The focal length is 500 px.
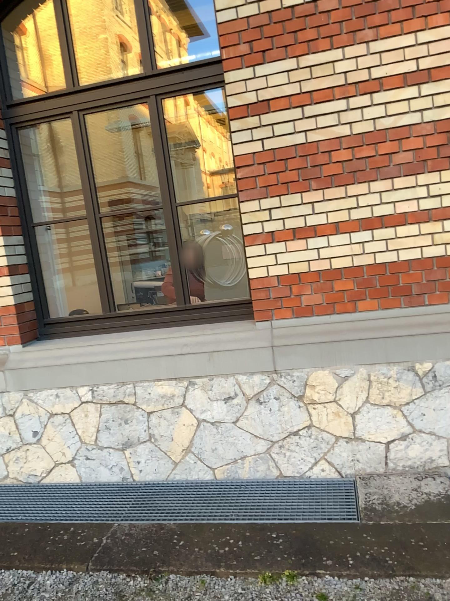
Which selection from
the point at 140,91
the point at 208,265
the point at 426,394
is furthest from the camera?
the point at 208,265

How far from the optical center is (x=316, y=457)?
313cm

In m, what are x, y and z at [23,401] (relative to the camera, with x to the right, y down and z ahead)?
(-1.43, 0.77, 3.53)

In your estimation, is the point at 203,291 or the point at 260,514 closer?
the point at 260,514

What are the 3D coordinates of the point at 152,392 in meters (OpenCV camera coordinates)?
(-0.48, 0.65, 3.31)

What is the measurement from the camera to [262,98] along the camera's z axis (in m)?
3.02

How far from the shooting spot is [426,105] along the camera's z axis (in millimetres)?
2834

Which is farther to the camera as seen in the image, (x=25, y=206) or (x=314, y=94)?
(x=25, y=206)

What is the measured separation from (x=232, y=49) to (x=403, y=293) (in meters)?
1.80

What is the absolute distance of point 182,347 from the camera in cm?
328

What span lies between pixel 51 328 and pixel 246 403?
165cm

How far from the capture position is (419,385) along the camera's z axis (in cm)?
295

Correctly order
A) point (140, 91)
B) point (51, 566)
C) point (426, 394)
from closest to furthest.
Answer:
point (51, 566) < point (426, 394) < point (140, 91)

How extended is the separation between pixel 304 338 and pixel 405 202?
1009mm

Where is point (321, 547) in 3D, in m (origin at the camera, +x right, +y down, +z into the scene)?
(0.47, 1.23, 2.42)

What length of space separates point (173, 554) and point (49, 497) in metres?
1.14

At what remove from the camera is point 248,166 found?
3090 mm

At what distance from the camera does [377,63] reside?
9.40ft

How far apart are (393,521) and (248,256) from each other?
1701 millimetres

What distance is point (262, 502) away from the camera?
2.89 meters

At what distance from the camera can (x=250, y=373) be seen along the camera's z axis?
3158 mm

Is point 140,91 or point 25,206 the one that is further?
point 25,206

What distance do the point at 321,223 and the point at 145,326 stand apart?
1387 mm
